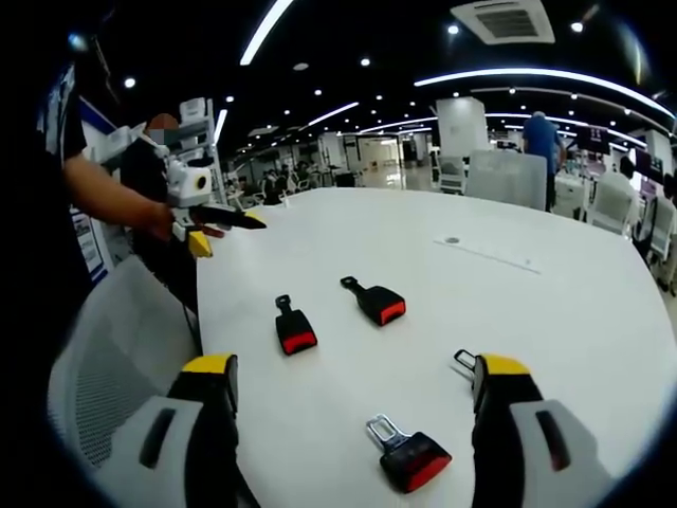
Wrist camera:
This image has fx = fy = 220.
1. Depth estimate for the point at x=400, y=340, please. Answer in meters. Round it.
0.28 m
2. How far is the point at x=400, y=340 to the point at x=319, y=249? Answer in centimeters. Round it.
39 cm
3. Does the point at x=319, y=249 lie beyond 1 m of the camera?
no
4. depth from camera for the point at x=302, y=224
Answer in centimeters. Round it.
87 cm
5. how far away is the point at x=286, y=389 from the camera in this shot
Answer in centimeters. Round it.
23 cm
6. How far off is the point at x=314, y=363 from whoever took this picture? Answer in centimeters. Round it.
26 cm
